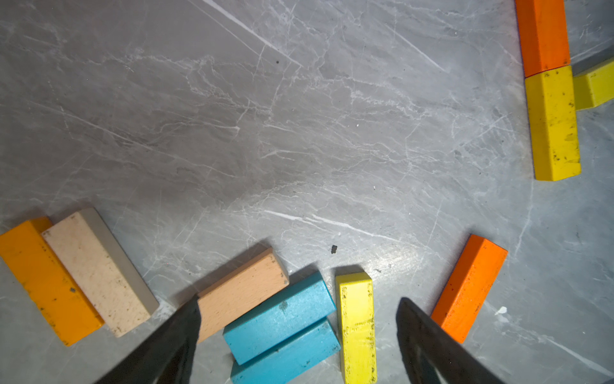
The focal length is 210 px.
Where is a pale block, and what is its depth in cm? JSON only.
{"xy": [96, 269], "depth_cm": 15.5}
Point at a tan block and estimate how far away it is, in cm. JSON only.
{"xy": [242, 288], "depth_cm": 16.8}
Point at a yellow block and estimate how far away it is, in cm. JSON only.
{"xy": [355, 325], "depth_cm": 18.3}
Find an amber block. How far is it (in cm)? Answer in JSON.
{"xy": [47, 279], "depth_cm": 15.2}
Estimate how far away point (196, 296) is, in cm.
17.4
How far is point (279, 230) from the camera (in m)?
0.182
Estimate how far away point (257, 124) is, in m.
0.173
